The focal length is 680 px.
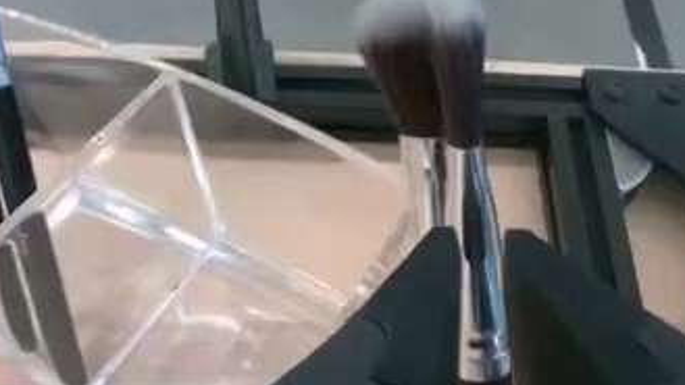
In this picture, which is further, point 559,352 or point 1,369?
point 1,369

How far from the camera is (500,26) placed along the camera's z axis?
145.1 cm

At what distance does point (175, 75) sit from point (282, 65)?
3.45 inches

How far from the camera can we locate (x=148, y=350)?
0.646ft

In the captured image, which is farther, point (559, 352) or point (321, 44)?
point (321, 44)

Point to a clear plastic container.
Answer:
(146, 215)

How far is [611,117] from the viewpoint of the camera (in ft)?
0.729

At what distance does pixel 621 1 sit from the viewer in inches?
58.75

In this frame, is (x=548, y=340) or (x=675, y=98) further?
(x=675, y=98)

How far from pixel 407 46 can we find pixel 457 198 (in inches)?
1.05

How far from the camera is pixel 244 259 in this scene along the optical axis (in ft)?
0.720

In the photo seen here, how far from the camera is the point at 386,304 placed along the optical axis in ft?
0.258

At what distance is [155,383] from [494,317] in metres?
0.114

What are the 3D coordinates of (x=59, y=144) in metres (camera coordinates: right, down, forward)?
(-0.099, -0.018, 0.249)

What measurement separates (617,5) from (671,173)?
1.442 metres

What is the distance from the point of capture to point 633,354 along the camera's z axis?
0.064m

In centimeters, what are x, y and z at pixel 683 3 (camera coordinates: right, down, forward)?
(80.6, -44.5, 148.5)

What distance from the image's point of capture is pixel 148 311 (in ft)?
0.670
